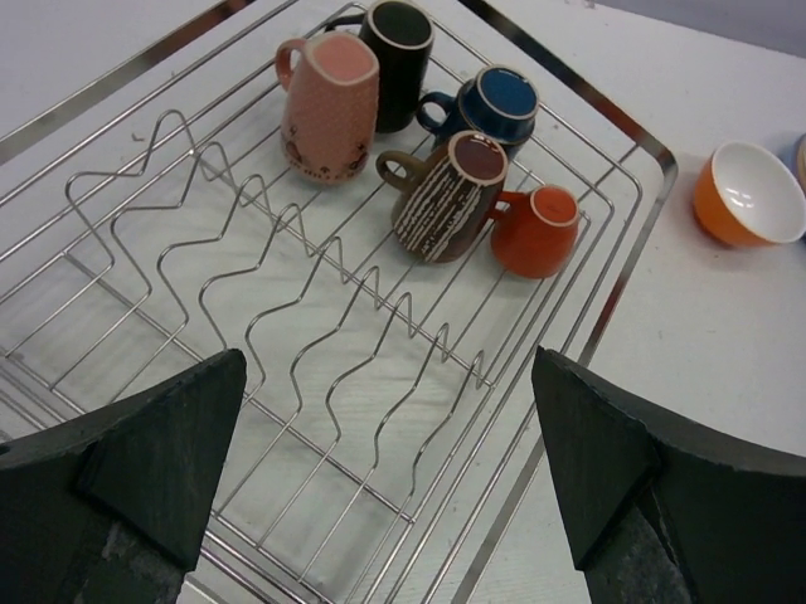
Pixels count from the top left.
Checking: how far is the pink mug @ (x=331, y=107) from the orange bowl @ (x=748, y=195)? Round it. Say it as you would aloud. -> forty-six centimetres
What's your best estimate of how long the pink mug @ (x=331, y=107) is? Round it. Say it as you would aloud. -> ten centimetres
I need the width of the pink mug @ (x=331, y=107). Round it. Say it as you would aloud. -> six centimetres
